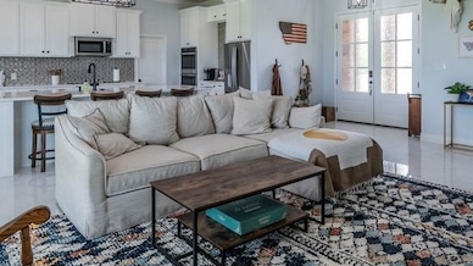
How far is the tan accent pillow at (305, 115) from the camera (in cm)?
447.3
